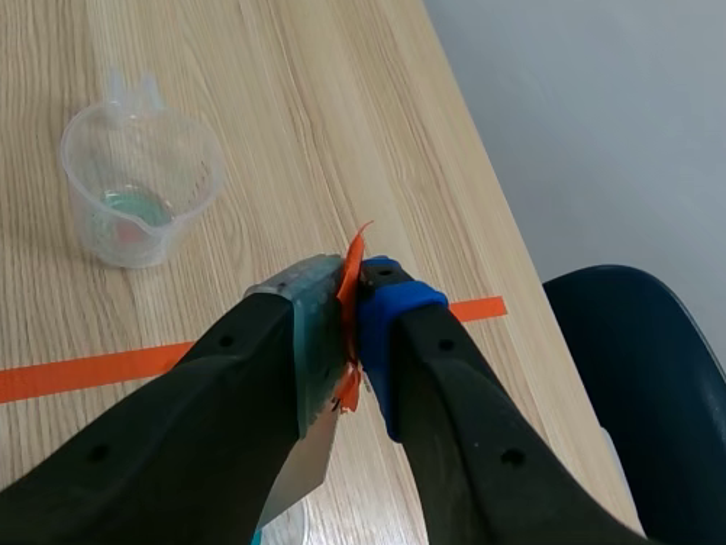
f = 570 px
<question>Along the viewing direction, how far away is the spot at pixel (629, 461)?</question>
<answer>22.1 in.</answer>
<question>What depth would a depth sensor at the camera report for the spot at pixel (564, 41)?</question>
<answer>34.9 in.</answer>
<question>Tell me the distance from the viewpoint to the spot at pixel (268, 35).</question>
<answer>22.7 in.</answer>
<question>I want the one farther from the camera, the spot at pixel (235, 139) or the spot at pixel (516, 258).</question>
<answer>The spot at pixel (516, 258).</answer>
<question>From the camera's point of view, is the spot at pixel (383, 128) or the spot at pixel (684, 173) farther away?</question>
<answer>The spot at pixel (684, 173).</answer>
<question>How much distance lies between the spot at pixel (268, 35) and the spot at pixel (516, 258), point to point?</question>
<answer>13.5 in.</answer>
